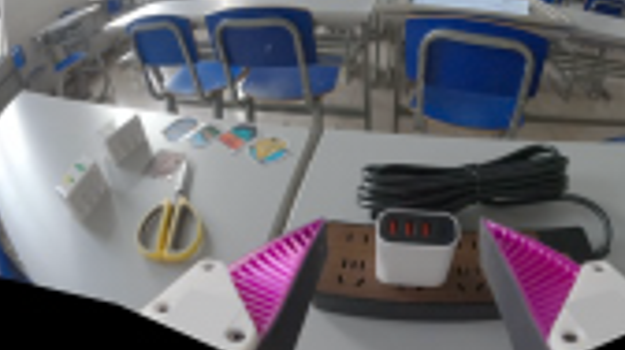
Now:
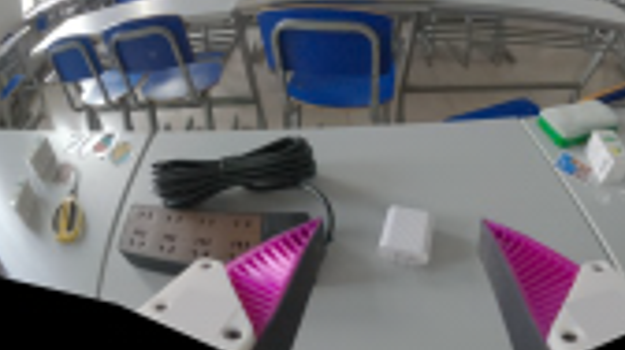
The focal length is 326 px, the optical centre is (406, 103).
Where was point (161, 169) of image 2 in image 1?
[378, 175]
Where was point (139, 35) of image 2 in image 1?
[255, 25]
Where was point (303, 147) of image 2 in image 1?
[557, 156]
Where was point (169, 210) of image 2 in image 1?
[397, 229]
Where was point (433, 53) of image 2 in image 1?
hidden
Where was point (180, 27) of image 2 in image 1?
[308, 23]
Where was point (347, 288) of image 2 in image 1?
hidden
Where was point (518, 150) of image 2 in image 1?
out of view
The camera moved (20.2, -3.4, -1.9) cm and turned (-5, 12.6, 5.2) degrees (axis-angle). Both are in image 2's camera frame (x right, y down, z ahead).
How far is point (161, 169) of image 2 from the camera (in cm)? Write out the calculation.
Same point in image 1: (378, 175)
Lens distortion: too large to triangulate
Depth ≈ 28.6 cm
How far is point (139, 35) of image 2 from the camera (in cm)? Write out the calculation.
Same point in image 1: (255, 25)
Lens distortion: too large to triangulate
Depth ≈ 73.7 cm
